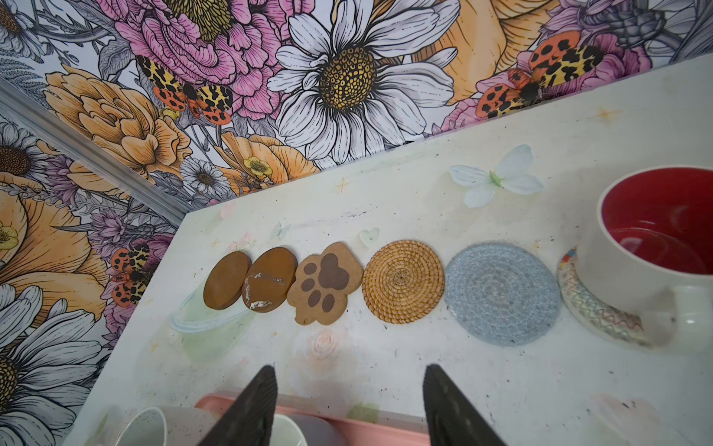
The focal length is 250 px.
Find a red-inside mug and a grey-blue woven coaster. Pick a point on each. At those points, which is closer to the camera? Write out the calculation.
Red-inside mug: pixel (644, 249), depth ≈ 21.7 cm
Grey-blue woven coaster: pixel (503, 302), depth ≈ 25.7 cm
Compare the depths: 21.7 < 25.7
Closer: red-inside mug
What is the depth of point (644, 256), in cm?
21.8
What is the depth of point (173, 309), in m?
0.521
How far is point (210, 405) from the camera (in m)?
0.352
